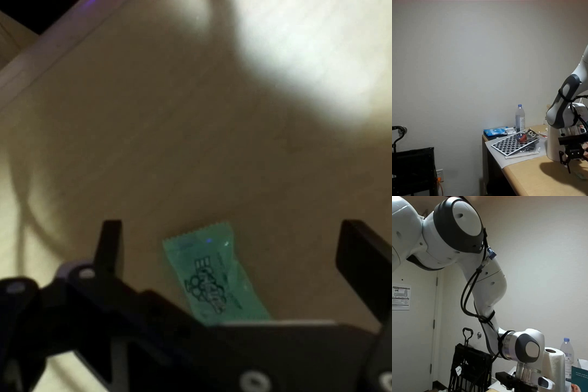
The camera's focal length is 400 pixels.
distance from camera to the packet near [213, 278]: 20.2 centimeters
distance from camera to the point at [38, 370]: 10.4 centimeters
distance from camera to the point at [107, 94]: 20.8 centimeters
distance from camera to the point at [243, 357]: 7.7 centimeters
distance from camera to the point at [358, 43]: 18.8 centimeters
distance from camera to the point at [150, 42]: 20.3 centimeters
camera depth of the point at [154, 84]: 20.4 centimeters
